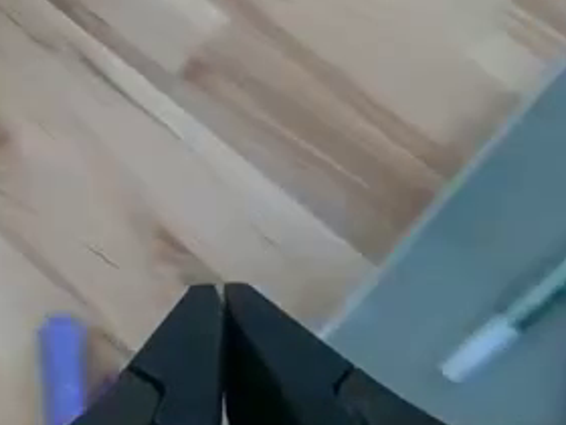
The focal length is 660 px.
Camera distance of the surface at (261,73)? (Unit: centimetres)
About 28.0 centimetres from the camera.

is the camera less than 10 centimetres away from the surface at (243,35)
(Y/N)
N

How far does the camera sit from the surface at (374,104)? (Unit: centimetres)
It's roughly 27.8 centimetres from the lens.

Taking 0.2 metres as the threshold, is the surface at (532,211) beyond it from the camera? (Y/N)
Y

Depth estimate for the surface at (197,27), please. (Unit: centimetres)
I'd estimate 28.2 centimetres.

